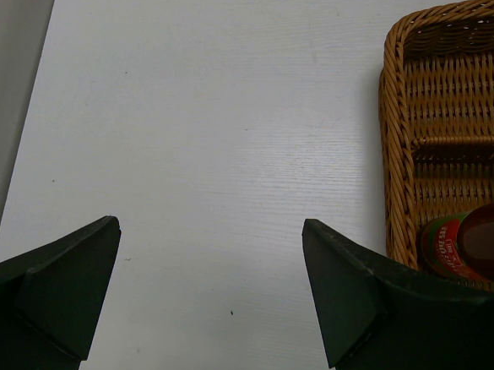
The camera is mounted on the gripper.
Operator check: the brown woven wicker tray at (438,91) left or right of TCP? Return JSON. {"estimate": "right"}
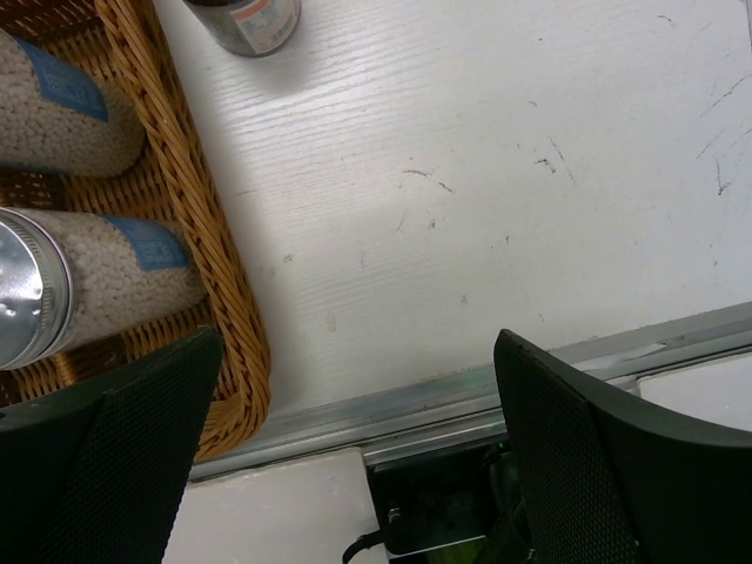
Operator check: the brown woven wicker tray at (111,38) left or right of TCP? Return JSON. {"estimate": "left"}
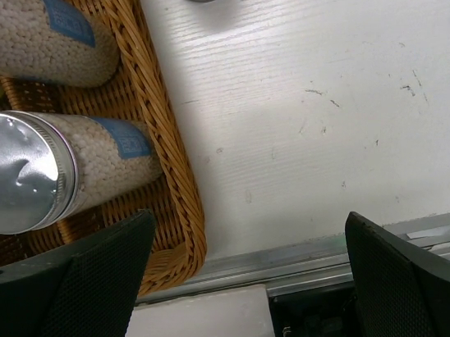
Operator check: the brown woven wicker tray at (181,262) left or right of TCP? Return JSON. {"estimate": "left"}
